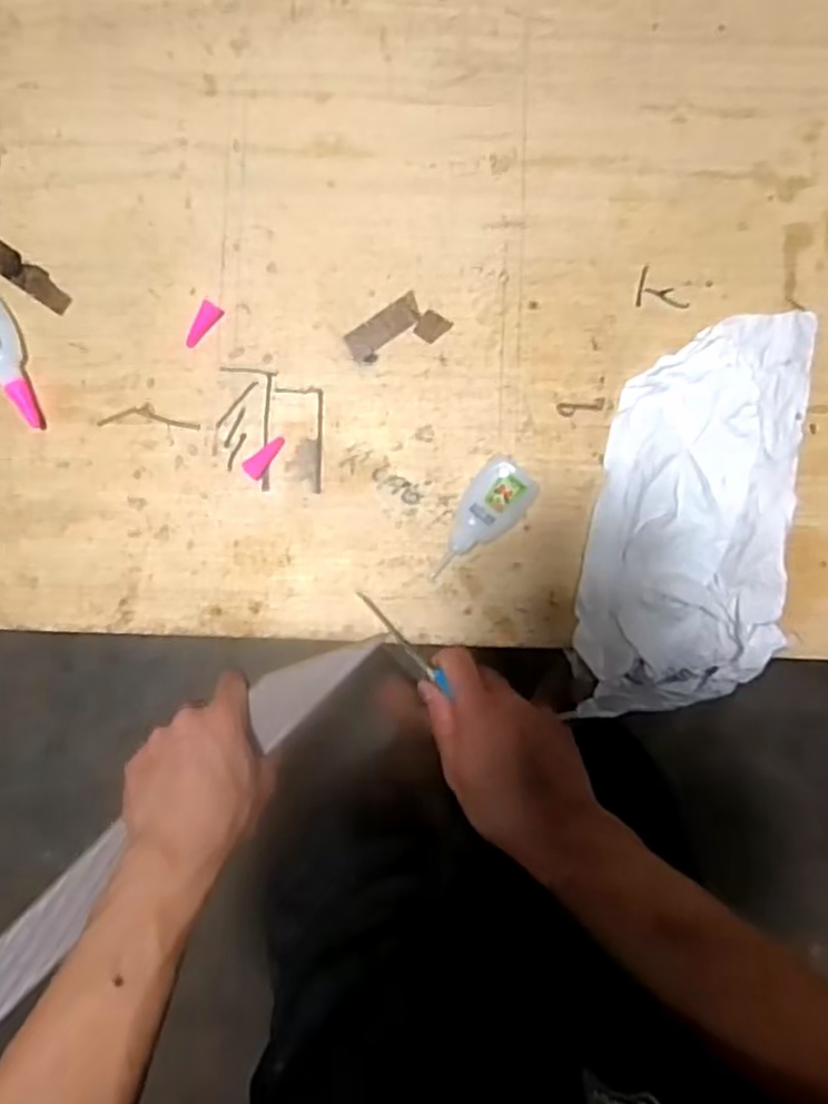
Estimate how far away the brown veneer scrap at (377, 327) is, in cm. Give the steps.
Endpoints: (349, 354), (419, 305)
Physical size ~ 6.1 cm
Apparent size = sqrt((419 - 349)**2 + (354 - 305)**2) = 85 px
Focal length ~ 750 px
Depth = focal length * physical size / apparent size = 750 * 6.1 / 85 = 53.8 cm
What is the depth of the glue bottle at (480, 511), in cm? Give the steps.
Endpoints: (525, 471), (435, 574)
Physical size ~ 9.4 cm
Apparent size = sqrt((525 - 435)**2 + (574 - 471)**2) = 137 px
Depth = focal length * physical size / apparent size = 750 * 9.4 / 137 = 51.5 cm
